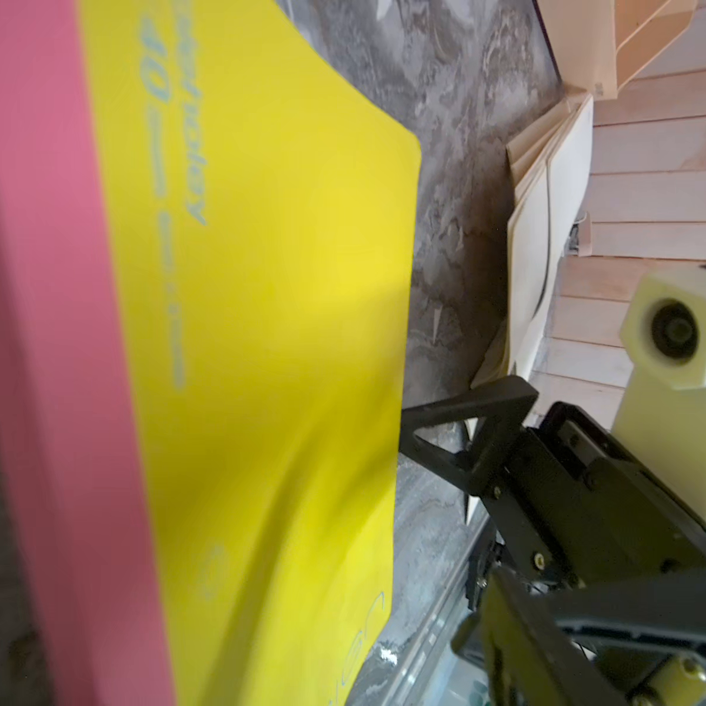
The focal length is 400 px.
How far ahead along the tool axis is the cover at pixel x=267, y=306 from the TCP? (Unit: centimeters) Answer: 2.8 centimeters
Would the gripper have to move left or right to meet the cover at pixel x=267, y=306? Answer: Left
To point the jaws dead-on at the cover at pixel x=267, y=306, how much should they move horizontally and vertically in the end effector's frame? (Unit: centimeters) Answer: 2.3 centimeters left, 5.6 centimeters up
